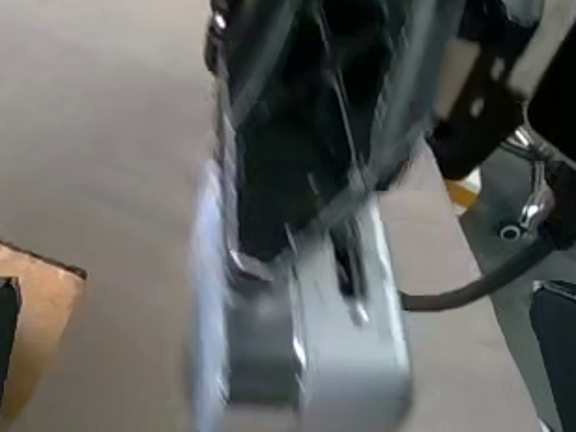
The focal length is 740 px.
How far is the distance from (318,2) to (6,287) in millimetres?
59

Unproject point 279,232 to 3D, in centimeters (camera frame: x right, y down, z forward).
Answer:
(-0.1, 0.2, 10.2)

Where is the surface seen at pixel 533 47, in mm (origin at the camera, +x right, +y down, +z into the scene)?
(47, -32, 150)

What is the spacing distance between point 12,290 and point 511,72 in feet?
0.345

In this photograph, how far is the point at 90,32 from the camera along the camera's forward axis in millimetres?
289

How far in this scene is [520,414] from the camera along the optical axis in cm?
25.2

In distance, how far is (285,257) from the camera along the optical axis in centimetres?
10.2

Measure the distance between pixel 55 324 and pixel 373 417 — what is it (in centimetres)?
7.0

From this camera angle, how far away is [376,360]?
0.103m

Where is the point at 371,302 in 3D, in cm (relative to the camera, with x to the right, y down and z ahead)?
(1.2, 1.2, 10.7)

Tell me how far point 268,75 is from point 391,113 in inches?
0.71

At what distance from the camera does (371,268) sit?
10.9 centimetres

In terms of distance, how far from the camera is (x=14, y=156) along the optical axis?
0.726 feet

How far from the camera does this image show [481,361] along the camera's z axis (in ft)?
0.850

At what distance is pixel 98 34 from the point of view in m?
0.290

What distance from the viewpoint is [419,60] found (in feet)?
0.362
